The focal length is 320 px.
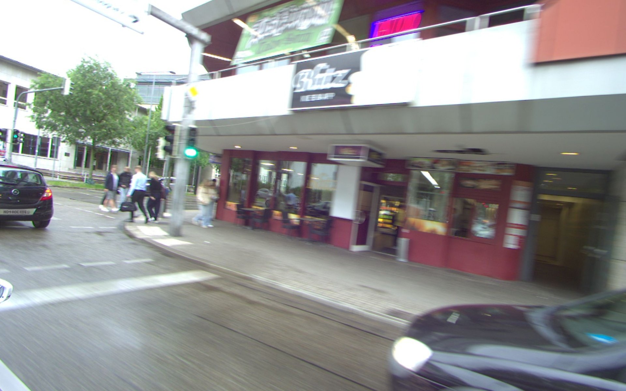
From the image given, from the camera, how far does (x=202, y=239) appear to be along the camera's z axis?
9079 millimetres

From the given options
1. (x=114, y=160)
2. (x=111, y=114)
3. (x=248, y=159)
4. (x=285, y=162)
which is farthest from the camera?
(x=114, y=160)

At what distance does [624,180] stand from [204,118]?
34.5ft

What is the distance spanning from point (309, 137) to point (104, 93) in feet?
69.7

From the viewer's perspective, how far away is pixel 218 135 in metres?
10.0

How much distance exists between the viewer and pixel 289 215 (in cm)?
1148

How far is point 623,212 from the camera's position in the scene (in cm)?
640

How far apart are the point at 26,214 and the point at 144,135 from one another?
24130mm

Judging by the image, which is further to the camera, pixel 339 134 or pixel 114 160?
pixel 114 160

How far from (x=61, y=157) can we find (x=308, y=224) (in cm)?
3696

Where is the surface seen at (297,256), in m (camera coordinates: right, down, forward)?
(-0.43, 1.26, 8.04)

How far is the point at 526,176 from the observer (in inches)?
314

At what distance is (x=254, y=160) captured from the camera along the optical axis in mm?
13047

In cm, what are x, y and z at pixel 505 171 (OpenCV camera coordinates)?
(474, -79, 798)

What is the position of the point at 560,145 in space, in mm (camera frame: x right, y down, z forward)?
(4398, -1007, 5746)

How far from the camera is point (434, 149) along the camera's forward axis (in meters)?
7.66

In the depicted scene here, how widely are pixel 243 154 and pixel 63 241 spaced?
7378 millimetres

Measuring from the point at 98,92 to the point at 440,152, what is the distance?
23.1 metres

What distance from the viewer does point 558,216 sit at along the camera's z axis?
702 inches

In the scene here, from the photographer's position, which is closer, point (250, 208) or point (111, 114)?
point (250, 208)

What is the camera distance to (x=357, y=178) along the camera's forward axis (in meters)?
9.80

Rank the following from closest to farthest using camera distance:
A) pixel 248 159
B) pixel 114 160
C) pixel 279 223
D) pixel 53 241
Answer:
pixel 53 241 < pixel 279 223 < pixel 248 159 < pixel 114 160

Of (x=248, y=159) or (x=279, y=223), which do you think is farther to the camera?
(x=248, y=159)
